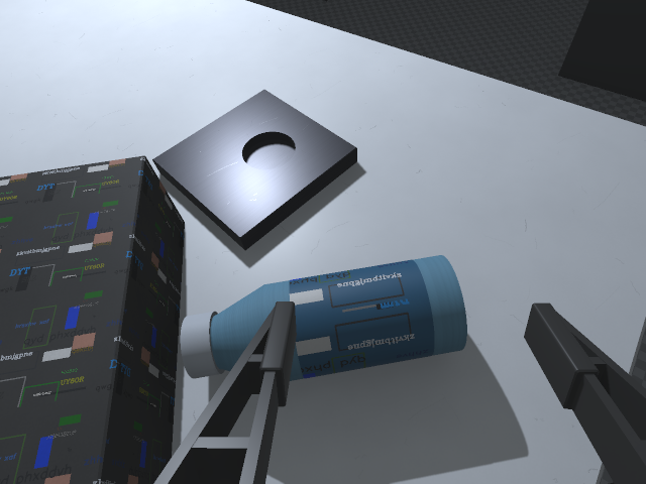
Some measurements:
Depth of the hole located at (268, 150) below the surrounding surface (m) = 0.007
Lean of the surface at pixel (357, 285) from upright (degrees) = 77
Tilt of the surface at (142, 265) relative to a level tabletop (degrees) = 90
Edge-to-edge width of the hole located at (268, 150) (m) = 0.037
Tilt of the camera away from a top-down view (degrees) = 35
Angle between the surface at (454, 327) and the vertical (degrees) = 38
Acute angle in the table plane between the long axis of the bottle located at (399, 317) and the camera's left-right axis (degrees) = 8
